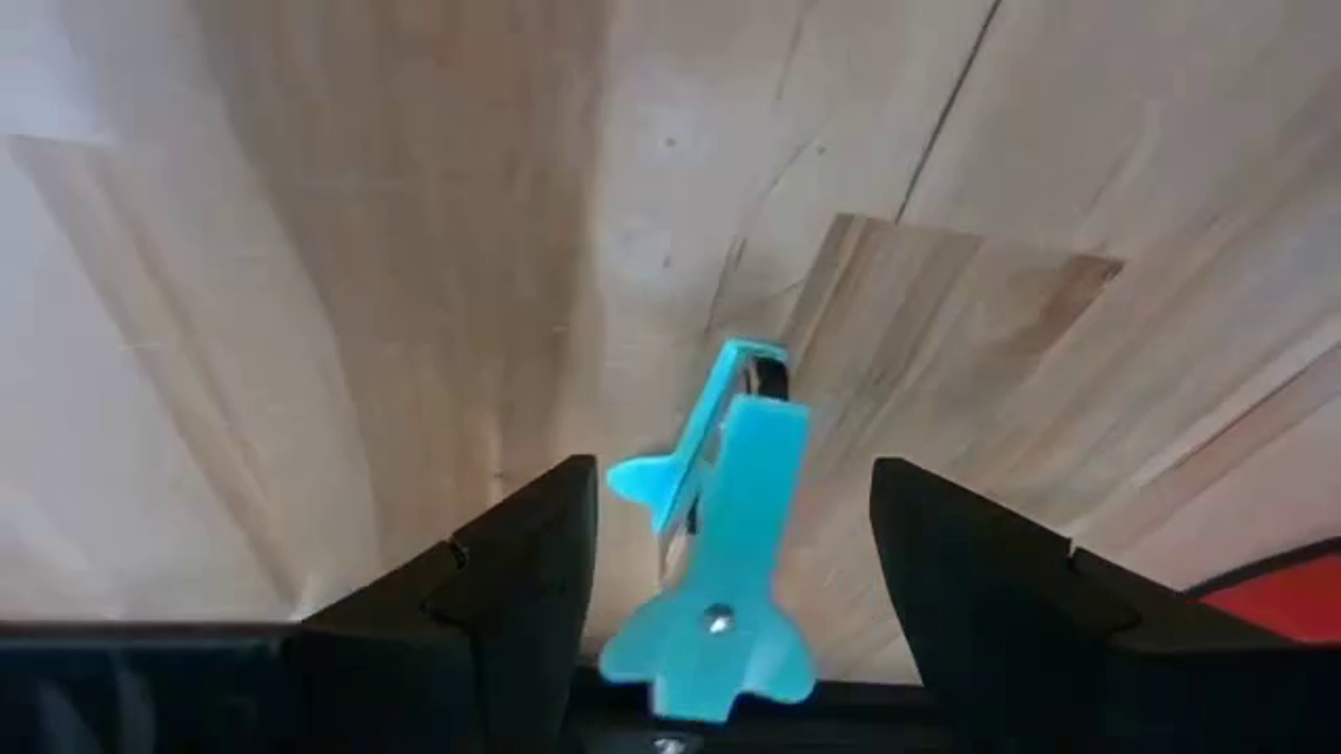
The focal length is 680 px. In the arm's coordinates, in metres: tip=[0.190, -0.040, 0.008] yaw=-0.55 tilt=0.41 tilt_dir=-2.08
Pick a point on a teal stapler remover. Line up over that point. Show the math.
Teal stapler remover: at (713, 533)
Where the gripper would land: (737, 501)
Offset right in the picture ≈ -0.005 m
Offset up in the picture ≈ 0.004 m
Picture right, in the arm's axes = (cos(yaw), sin(yaw)) = (cos(-0.55), sin(-0.55)) = (0.853, -0.523)
Picture up, in the arm's axes = (-sin(yaw), cos(yaw)) = (0.523, 0.853)
Move = offset right × picture right + offset up × picture up = -0.005 × (0.853, -0.523) + 0.004 × (0.523, 0.853) = (-0.002, 0.006) m
Goal = tip + move = (0.190, -0.040) + (-0.002, 0.006) = (0.188, -0.034) m
Distance to move = √((-0.002)² + 0.006²) = 0.006 m
Lined up to begin with (within 0.02 m)? 0.006 < 0.02, so yes
